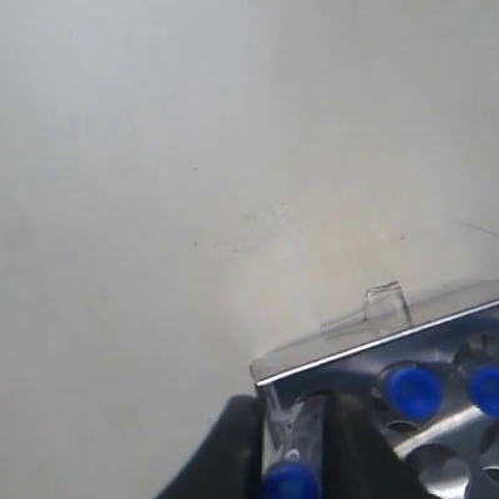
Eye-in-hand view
The distance separating the blue cap at (415, 390) from the fingertips is 4 cm.
